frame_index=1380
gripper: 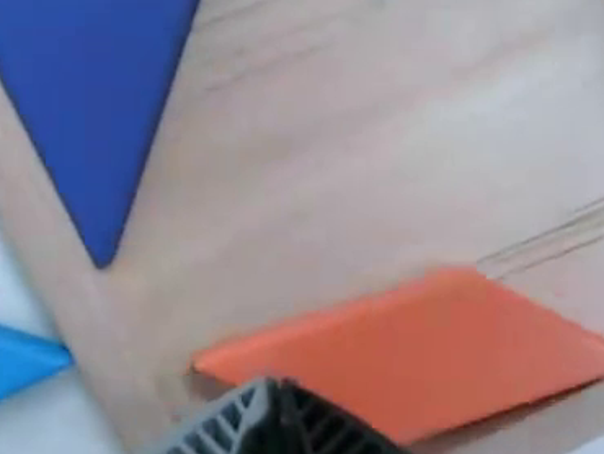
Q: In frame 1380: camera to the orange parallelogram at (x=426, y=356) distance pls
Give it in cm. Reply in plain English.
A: In camera coordinates, the orange parallelogram at (x=426, y=356) has a depth of 12.3 cm.
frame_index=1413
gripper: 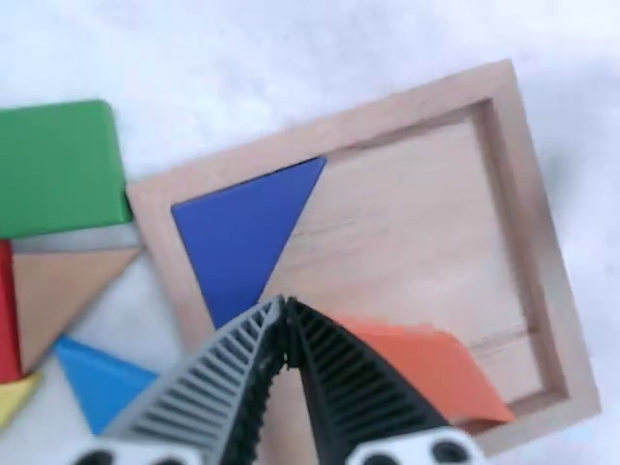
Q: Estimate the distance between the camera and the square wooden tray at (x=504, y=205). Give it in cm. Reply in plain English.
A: The estimated depth of the square wooden tray at (x=504, y=205) from the camera is 14.0 cm.
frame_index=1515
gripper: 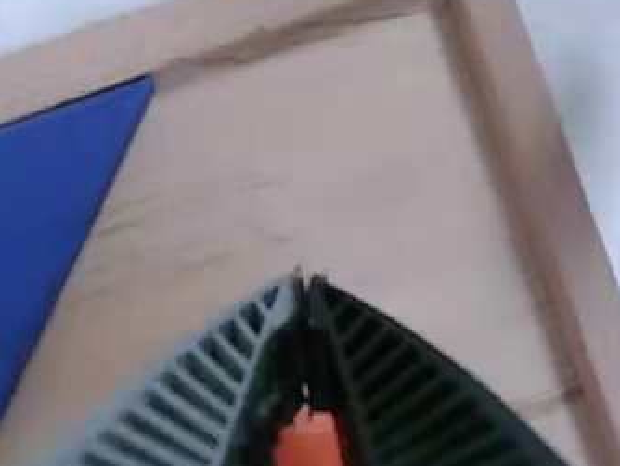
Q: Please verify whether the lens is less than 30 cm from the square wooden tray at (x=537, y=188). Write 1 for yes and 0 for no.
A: 1
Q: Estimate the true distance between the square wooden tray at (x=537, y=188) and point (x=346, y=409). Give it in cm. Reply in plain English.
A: The actual distance between the square wooden tray at (x=537, y=188) and point (x=346, y=409) is close to 6.3 cm.
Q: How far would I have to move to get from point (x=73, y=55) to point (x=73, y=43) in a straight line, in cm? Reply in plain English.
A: Point (x=73, y=43) lies at a distance from point (x=73, y=55) of about 0.2 cm.
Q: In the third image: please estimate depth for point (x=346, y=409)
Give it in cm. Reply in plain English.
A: Seen from the camera, point (x=346, y=409) lies at a depth of 10.1 cm.
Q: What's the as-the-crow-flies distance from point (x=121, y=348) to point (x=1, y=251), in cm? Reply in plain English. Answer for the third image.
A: As the crow flies, point (x=121, y=348) to point (x=1, y=251) is 2.5 cm.
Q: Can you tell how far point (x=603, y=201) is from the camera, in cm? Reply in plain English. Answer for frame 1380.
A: Point (x=603, y=201) has a depth from the camera of 12.4 cm.
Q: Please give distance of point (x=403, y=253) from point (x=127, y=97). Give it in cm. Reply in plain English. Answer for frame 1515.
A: The 3D distance between point (x=403, y=253) and point (x=127, y=97) comes to 5.3 cm.
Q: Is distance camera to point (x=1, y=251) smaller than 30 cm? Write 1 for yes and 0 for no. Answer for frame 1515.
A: 1
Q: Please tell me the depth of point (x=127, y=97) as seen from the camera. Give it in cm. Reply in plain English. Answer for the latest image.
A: The picture puts point (x=127, y=97) at a depth of 13.4 cm.
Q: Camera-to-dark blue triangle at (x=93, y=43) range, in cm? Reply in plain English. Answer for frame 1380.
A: The dark blue triangle at (x=93, y=43) appears at a camera distance of 11.4 cm.
